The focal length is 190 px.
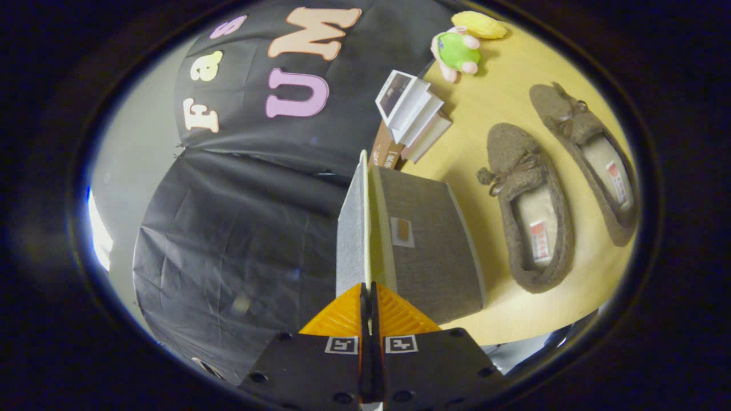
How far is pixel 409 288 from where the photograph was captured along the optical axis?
168 mm

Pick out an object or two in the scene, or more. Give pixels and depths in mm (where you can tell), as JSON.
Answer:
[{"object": "brown carton", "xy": [385, 151], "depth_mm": 504}, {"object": "grey fabric box", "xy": [437, 250], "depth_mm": 214}, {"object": "green plush toy", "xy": [457, 52]}, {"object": "black booth wall", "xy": [240, 228], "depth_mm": 746}, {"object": "wooden table", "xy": [485, 108], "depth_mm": 258}]

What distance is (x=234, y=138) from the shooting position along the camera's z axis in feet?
2.80

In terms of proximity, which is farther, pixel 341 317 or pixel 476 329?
pixel 476 329

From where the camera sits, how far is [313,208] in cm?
99.0

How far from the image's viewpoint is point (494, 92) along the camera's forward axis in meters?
0.23

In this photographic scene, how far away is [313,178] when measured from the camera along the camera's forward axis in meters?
1.05

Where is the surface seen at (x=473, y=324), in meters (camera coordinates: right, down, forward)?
(0.164, 0.203, 0.211)

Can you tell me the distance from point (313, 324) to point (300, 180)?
104.1cm

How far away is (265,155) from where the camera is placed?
0.97 metres

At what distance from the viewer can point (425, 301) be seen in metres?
0.17

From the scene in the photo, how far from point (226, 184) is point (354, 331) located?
1149 mm

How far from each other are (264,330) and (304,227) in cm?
59.9

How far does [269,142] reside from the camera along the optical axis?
91.6 centimetres

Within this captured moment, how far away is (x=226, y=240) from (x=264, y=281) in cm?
29.0

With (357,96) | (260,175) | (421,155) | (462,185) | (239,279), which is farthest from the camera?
(260,175)

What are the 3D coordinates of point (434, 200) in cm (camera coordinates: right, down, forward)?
(9.9, -2.1, 27.6)

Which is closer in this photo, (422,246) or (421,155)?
(422,246)
